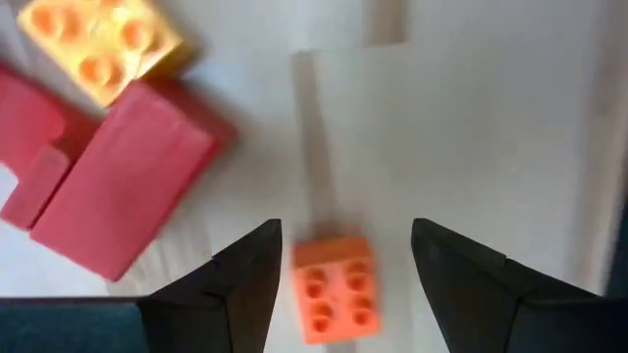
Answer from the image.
**If the items were numbered upward starting from the bottom of the picture, which of the small orange block near (334, 288) or the yellow block near (103, 39) gets the larger number?**
the yellow block

**Do you agree or disagree: the gripper isn't to the left of the yellow block near (103, 39) in the wrist camera image.**
agree

**Suppose the yellow block near (103, 39) and the small orange block near (334, 288) swapped spots. In the image, which side of the small orange block near (334, 288) would the yellow block near (103, 39) then be on: left or right?**
right

**Taking image rows numbered from the bottom, is the row of the small orange block near (334, 288) minus the row of the yellow block near (103, 39) positive or negative?**
negative

